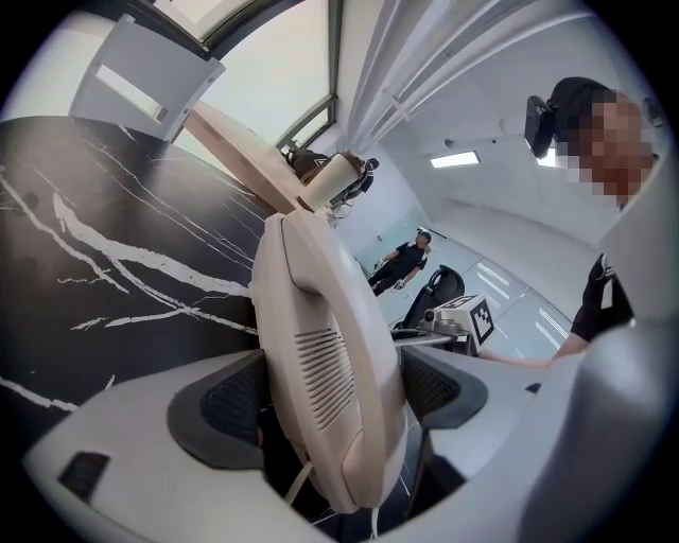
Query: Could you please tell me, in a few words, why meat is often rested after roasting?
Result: To keep it juicy
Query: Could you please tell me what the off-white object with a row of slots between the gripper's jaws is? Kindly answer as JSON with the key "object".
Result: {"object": "telephone"}
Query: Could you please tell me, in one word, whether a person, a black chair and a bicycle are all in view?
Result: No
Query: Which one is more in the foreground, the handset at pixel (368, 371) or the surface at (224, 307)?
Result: the handset at pixel (368, 371)
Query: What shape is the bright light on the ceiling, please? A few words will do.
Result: A long rectangle
